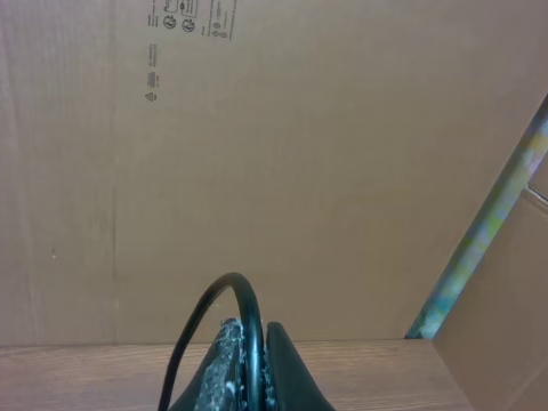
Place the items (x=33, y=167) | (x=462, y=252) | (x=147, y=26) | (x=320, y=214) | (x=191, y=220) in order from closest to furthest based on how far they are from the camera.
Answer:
1. (x=147, y=26)
2. (x=33, y=167)
3. (x=191, y=220)
4. (x=320, y=214)
5. (x=462, y=252)

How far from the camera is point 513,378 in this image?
2.336 ft

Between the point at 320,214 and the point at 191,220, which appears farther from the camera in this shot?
the point at 320,214

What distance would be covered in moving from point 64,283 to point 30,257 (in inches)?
2.97

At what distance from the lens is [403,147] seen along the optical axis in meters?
0.64

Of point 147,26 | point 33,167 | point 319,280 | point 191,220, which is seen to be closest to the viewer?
point 147,26

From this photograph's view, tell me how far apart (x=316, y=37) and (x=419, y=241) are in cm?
45.5

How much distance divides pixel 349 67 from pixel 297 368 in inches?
21.55

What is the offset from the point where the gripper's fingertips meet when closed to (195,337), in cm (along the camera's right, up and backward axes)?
(-16.2, -24.5, -68.4)

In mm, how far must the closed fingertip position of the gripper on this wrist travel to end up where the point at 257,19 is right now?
492

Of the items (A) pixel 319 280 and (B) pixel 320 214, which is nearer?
(B) pixel 320 214

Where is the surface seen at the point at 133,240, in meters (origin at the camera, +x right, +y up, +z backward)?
(-0.245, -0.060, -0.634)

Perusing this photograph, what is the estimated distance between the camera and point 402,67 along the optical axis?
565 millimetres

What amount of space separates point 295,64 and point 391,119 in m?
0.19

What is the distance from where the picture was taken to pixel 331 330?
0.85 metres

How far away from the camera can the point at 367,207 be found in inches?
27.11

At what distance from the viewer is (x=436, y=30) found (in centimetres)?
54.6

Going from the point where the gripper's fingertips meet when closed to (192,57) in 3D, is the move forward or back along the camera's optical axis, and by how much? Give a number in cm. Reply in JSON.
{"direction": "forward", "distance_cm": 41.1}

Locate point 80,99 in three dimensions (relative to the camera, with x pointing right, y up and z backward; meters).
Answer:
(-0.271, 0.148, -0.506)

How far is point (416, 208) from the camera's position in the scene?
712 millimetres

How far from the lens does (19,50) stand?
0.46m

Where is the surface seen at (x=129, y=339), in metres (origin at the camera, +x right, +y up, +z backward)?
(-0.297, -0.276, -0.750)

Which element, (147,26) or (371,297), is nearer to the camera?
(147,26)

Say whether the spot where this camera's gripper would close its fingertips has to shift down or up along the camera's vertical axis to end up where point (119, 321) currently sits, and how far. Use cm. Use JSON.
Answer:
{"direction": "down", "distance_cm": 19.5}

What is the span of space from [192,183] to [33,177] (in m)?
0.24

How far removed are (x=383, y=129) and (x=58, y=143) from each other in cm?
50.2

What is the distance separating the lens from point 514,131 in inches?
26.14
